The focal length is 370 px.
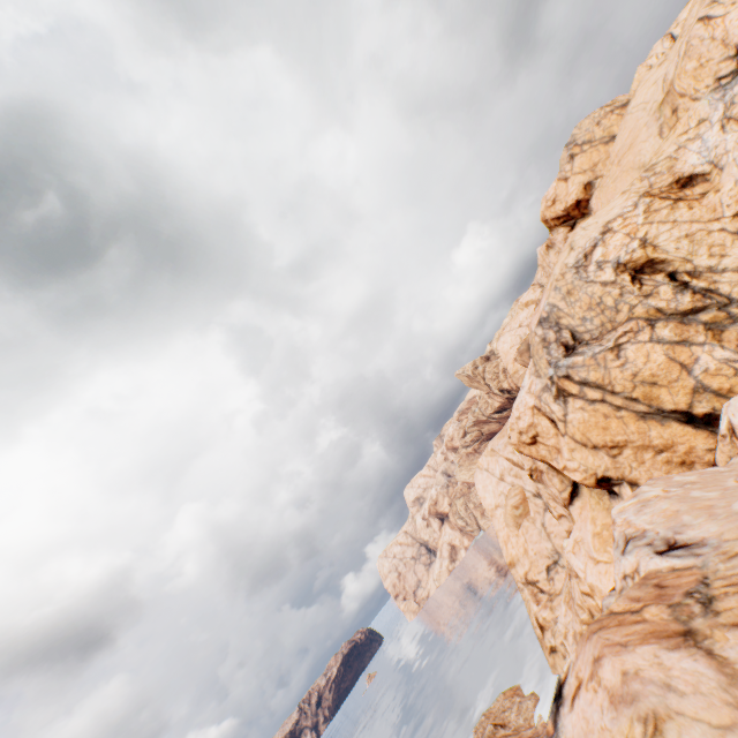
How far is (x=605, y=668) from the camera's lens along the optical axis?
7.94 metres

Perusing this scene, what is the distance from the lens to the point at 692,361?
66.9 feet

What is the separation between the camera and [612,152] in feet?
112

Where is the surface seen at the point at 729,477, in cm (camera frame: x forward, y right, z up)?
(1267, 1237, -374)

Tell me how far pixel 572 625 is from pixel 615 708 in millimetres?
30552

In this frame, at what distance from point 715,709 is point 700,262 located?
2309 centimetres

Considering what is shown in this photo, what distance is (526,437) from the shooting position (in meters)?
32.1

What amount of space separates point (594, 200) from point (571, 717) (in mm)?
45784

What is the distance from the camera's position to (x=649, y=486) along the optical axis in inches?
569

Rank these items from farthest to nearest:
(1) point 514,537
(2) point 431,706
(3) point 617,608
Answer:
1. (2) point 431,706
2. (1) point 514,537
3. (3) point 617,608

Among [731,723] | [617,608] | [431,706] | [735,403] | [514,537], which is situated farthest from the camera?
[431,706]

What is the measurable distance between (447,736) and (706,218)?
229 feet

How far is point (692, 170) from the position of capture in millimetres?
23031

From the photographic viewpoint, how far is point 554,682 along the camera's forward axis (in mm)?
39688

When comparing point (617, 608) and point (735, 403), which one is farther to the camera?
point (735, 403)

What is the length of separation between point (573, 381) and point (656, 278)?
774 centimetres

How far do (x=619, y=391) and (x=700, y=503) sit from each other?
44.5 feet

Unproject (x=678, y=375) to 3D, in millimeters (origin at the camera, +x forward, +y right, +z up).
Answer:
(21047, 17660, -362)

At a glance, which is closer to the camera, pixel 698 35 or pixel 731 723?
pixel 731 723

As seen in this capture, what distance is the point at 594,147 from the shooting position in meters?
41.2

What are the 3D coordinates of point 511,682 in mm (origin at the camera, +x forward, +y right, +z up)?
(47719, 18416, -40486)

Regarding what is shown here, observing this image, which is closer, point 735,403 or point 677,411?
point 735,403

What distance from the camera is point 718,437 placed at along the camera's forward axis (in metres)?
15.7
